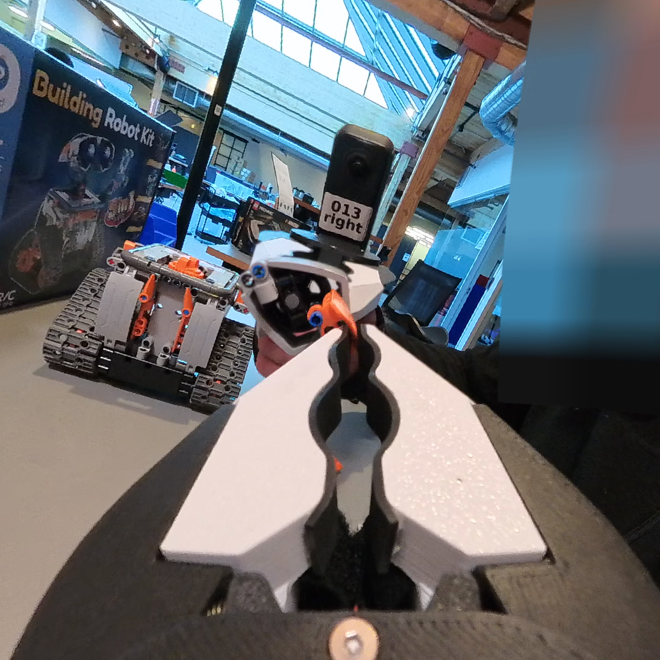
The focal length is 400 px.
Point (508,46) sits 149.3 in from the camera.
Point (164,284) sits 13.7 in from the camera.
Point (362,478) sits 14.5 in from the camera.
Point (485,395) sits 18.6 in from the camera.
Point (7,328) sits 15.0 in from the camera.
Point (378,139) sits 11.6 in from the camera.
